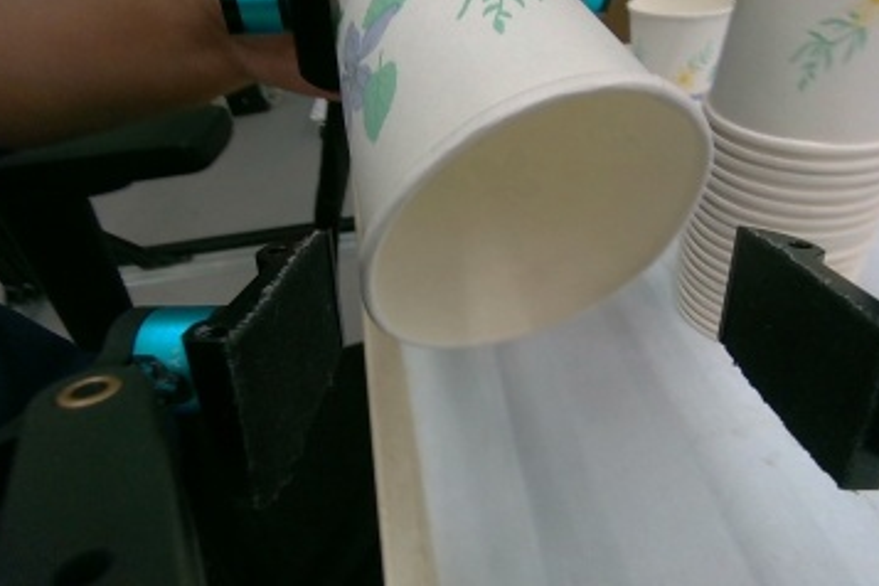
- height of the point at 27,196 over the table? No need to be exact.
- Its height is 2 cm.
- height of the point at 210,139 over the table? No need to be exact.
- It's 3 cm up.
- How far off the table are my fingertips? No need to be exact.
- The tips are 10 cm up.
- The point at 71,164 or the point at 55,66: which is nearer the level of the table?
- The point at 71,164 is lower.
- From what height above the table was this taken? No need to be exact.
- It's 17 cm up.
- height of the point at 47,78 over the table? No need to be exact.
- It's 10 cm up.
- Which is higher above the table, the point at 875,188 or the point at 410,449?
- It's the point at 875,188.
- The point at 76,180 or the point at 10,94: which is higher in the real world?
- The point at 10,94 is higher.
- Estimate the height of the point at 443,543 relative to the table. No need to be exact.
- Its height is 0 cm.
